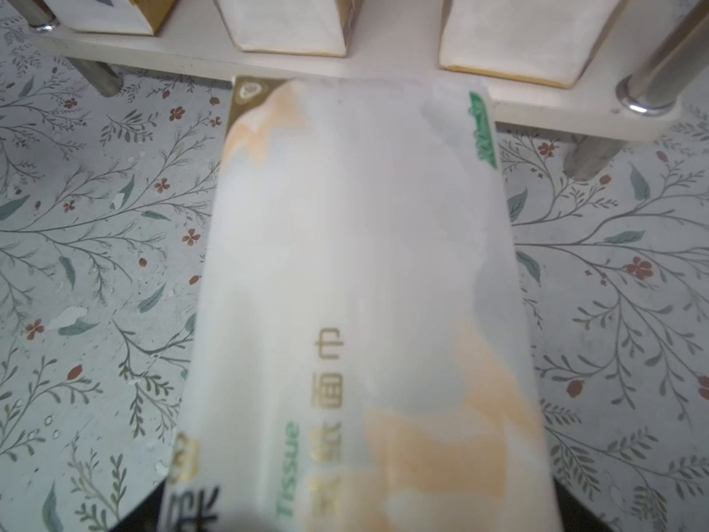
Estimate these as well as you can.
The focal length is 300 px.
How far into the scene is the surface at (188, 443), counting from the camera? Use inches. Tell me briefly.
Answer: The camera is 2.4 inches from the surface at (188, 443).
Please verify whether the lens is less than 20 inches from the surface at (193, 176). Answer yes or no.
Answer: yes
The surface at (665, 183) is how far from the camera? Use inches. Tell me briefly.
Answer: Approximately 8.9 inches.
How far does the surface at (116, 292) lie from the point of view of this shot? Use inches. Tell me briefly.
Answer: I'd say 9.6 inches.
What depth does the camera see the surface at (517, 166) at? Use inches. Tell me briefly.
Answer: Maybe 9.6 inches.
Are the camera and the surface at (53, 466) separated by more than 4 inches? Answer yes or no.
Answer: yes
Let me check the distance from the surface at (53, 466) to the surface at (188, 443). Use inches. Tell me briefly.
Answer: Somewhere around 9.5 inches.
dist the surface at (193, 176) to the surface at (517, 166)? Use inches. Tell me briefly.
Answer: The distance is about 11.2 inches.
